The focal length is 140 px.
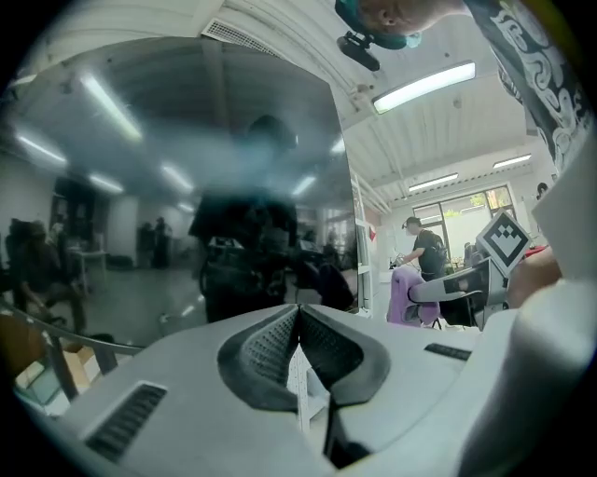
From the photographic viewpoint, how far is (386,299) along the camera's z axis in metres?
1.69

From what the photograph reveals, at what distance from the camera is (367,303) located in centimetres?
129.0

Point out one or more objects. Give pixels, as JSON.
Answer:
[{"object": "TV screen", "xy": [168, 186]}]

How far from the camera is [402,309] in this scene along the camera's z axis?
0.610ft

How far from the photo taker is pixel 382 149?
2.24m

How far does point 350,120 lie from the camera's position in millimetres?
1687

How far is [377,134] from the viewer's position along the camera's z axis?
1900mm

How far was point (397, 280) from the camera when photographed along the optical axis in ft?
0.67

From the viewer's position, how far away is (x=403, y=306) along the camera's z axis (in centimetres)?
18.4
